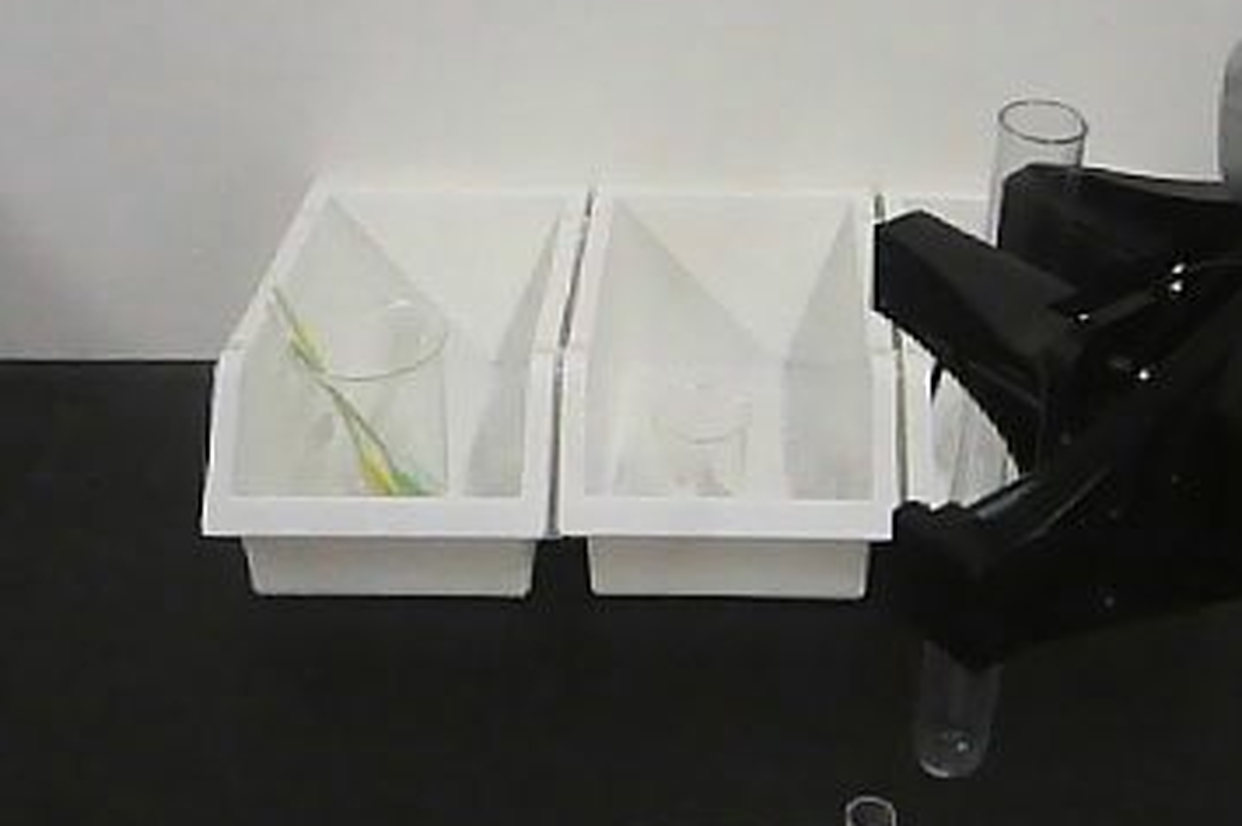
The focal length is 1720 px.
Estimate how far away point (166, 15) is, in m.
0.92
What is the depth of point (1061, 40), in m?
0.92
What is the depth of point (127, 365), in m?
1.01
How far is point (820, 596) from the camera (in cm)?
80.3
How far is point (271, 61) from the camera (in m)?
0.93
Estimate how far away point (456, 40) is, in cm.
92.2
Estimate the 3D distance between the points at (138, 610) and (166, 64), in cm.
29.5
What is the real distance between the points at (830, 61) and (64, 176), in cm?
43.3
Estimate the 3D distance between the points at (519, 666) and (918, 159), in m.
0.35
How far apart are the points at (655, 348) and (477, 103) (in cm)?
17.5
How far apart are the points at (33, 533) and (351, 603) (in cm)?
18.8
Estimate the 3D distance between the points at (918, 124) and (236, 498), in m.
0.40
